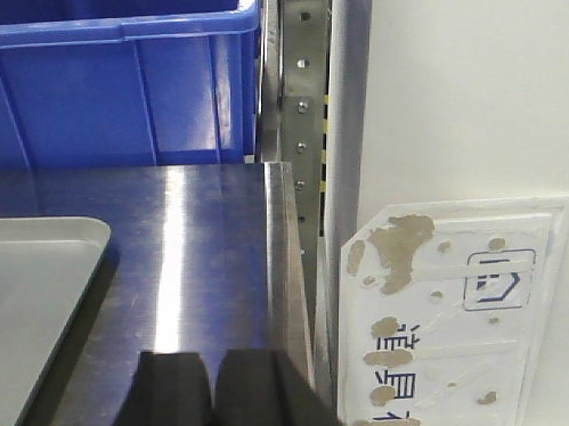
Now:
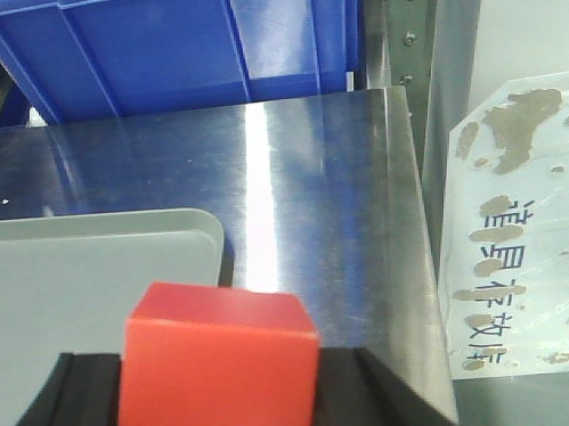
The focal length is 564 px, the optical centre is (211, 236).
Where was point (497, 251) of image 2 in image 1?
[390, 377]
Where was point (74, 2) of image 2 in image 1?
[4, 45]
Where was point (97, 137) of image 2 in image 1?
[5, 180]
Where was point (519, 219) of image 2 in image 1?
[407, 343]
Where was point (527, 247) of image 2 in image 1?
[417, 375]
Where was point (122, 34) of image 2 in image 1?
[45, 87]
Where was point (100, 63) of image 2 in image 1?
[21, 114]
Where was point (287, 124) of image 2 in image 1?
[187, 177]
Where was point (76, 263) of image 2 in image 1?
out of view
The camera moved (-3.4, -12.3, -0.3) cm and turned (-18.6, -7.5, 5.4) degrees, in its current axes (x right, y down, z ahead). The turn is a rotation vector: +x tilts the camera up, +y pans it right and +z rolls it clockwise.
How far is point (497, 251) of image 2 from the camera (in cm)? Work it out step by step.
In image 1: (390, 377)
Lens distortion: small
With the camera's turn undone = (390, 377) rotated by (18.6, 7.5, -5.4) degrees = (475, 172)
Disparity in y = 172 - 251 = -79 px
Pixels from centre = 172 - 236 = -64 px
Depth = (focal length * move down - pixels from centre * move ahead) / disparity = (564 * (-12.3) - (-64) * (-0.3)) / (-79) = (-6937.2 - 19.2) / (-79) = -6956.4 / (-79) = 88.1 cm
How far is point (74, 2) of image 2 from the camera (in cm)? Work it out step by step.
In image 1: (4, 45)
Lens distortion: small
With the camera's turn undone = (4, 45) rotated by (18.6, 7.5, -5.4) degrees = (28, -157)
Disparity in y = -157 - 2 = -159 px
Pixels from centre = -157 - 236 = -393 px
Depth = (focal length * move down - pixels from centre * move ahead) / disparity = (564 * (-12.3) - (-393) * (-0.3)) / (-159) = (-6937.2 - 117.9) / (-159) = -7055.1 / (-159) = 44.4 cm
